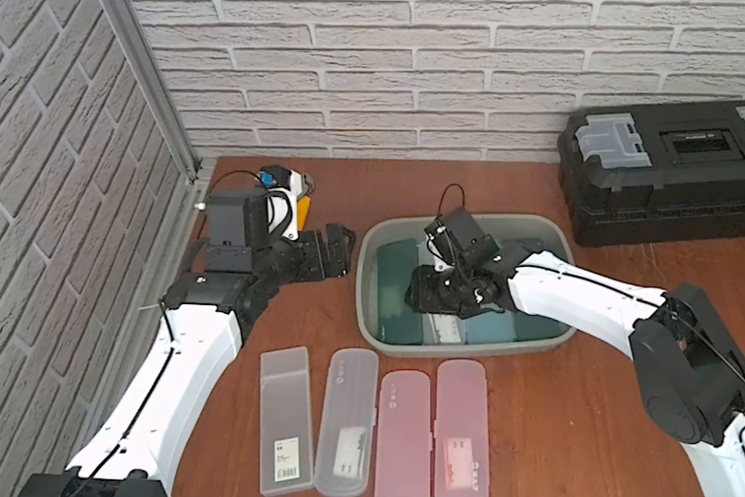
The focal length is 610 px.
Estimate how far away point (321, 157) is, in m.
1.245
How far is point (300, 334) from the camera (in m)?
0.992
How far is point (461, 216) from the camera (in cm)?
77.8
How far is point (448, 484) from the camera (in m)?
0.833
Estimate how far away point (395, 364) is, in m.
0.959
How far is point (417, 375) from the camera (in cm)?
93.1
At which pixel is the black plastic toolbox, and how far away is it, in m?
(641, 175), 0.986 m
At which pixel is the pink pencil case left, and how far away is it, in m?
(403, 478), 0.841 m
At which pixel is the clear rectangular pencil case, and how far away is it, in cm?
(285, 439), 86.0 cm
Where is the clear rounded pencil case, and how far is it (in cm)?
(348, 466), 84.5 cm
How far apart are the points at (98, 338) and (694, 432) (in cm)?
88.3
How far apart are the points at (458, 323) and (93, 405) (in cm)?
59.0
